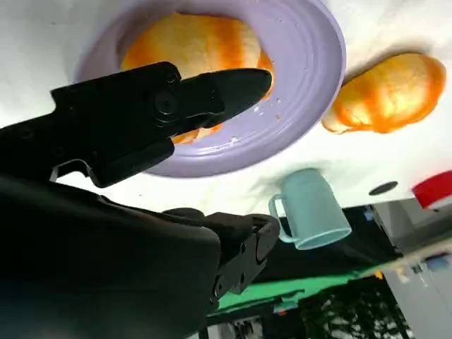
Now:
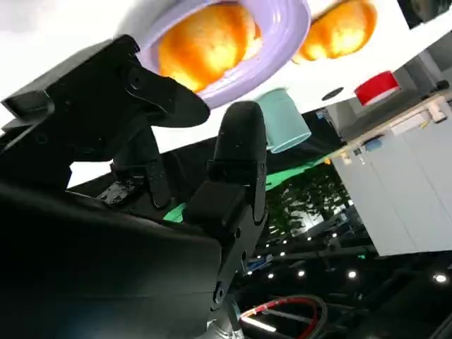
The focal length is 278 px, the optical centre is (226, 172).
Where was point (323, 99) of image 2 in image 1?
[370, 193]
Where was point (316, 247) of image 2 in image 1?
out of view
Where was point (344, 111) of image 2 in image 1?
[398, 218]
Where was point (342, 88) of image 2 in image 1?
[395, 183]
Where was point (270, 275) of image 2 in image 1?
out of view
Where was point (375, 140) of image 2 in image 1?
[439, 258]
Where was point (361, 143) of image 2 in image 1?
[422, 258]
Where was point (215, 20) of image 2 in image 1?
[194, 25]
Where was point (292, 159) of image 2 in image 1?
[332, 265]
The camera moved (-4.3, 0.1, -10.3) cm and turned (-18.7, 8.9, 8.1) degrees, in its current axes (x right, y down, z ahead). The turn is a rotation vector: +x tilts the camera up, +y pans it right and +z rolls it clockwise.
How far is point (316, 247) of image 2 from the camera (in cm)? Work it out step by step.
Match in image 1: out of view, so can't triangulate
Depth by eye: about 466.6 cm
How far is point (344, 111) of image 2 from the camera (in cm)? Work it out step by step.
Match in image 1: (398, 218)
Lens distortion: small
Corrected for the turn = (398, 218) rotated by (18.7, -8.9, -8.1) degrees = (343, 106)
Disparity in y = 106 - 111 = -5 px, too small to triangulate
Depth by eye: about 210.5 cm
